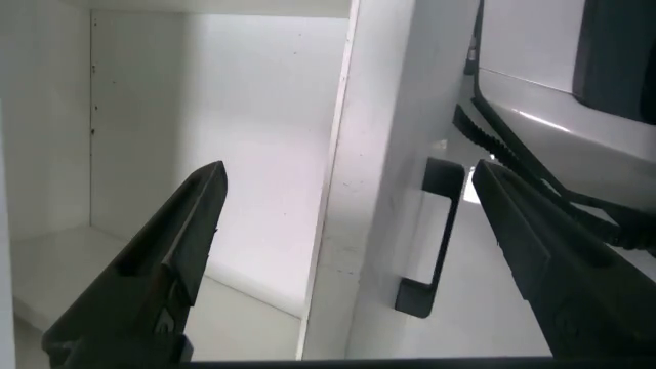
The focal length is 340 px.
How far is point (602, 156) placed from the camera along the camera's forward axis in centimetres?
36.5

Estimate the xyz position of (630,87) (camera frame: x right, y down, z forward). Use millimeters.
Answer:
(321, -107, 353)

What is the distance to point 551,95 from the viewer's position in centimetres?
37.4

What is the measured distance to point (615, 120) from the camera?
1.187ft

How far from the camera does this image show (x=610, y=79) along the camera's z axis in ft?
1.163

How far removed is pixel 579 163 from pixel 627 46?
12.5cm

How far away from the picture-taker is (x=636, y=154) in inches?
14.12

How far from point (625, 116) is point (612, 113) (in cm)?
1.4

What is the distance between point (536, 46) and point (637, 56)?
0.306 feet

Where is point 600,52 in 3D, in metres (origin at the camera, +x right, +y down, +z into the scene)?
(0.290, -0.144, 0.355)

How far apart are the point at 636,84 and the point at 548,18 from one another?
0.112 metres

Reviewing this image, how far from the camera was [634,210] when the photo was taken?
1.170ft

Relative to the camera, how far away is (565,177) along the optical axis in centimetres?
37.6

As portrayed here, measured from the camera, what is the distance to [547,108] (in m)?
0.376

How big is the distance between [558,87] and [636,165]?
11.5 cm

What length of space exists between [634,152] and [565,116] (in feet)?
0.255

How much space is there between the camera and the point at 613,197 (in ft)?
1.192

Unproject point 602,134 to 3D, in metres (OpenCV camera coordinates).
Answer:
(0.301, -0.060, 0.365)
